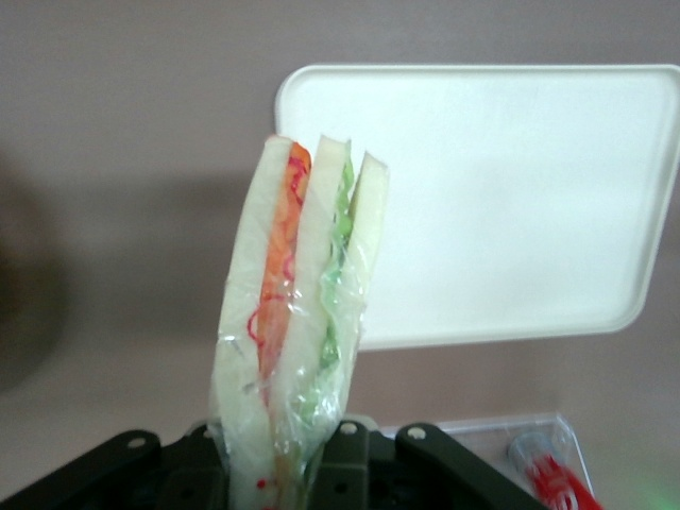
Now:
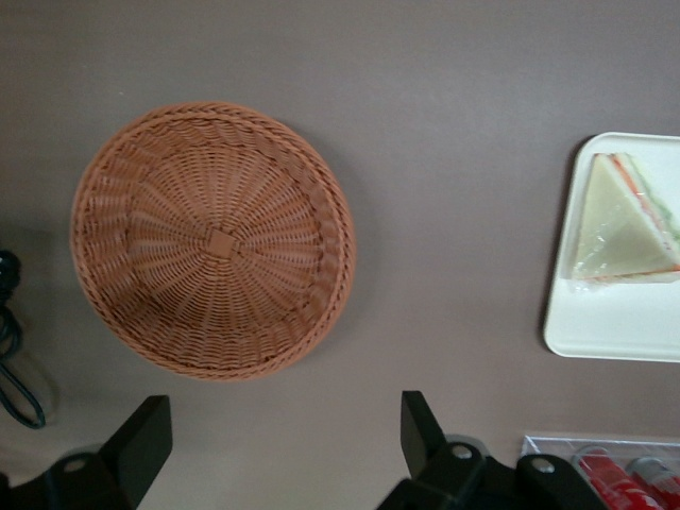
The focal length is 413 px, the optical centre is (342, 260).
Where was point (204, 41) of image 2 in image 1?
out of view
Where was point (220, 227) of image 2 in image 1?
out of view
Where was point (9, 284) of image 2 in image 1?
out of view
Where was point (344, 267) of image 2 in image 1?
out of view
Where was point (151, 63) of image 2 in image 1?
out of view
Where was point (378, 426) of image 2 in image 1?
hidden
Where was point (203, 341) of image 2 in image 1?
out of view
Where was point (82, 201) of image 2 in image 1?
out of view
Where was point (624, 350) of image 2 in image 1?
[395, 340]
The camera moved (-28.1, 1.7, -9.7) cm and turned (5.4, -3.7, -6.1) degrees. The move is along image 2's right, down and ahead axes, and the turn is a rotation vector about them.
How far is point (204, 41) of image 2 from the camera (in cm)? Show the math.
In image 1: out of view, so can't triangulate
Depth by eye ≈ 42.9 cm
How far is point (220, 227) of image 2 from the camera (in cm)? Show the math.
In image 1: out of view, so can't triangulate
Depth by eye ≈ 46.0 cm
